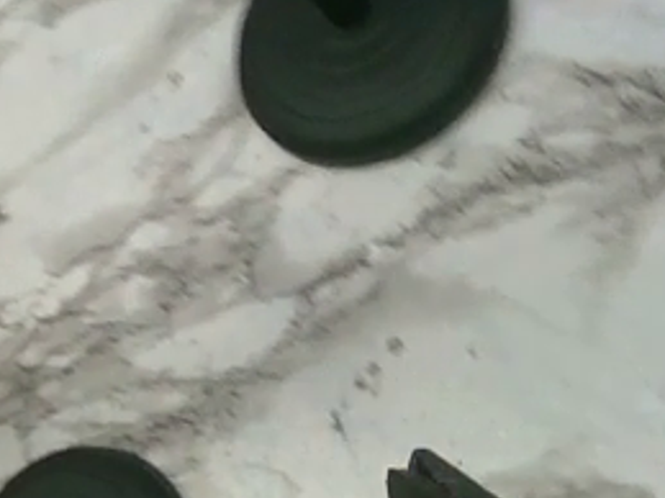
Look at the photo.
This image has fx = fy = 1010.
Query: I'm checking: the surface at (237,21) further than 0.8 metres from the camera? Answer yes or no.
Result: No
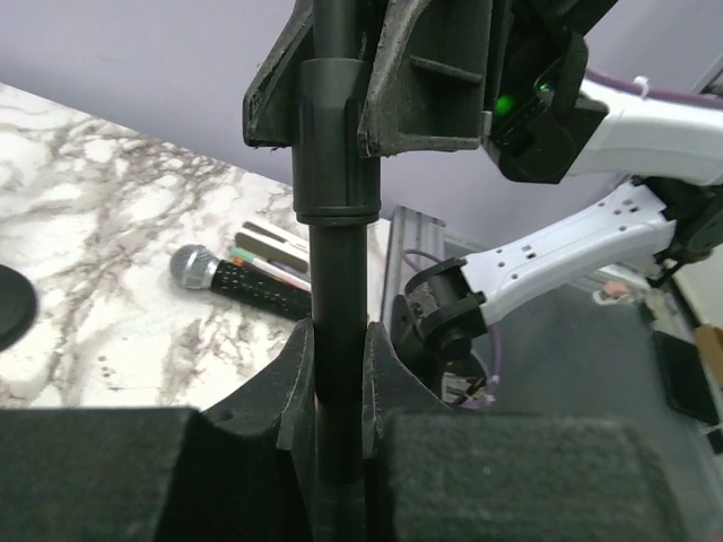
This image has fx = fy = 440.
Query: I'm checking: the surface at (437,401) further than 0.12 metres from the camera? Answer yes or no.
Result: No
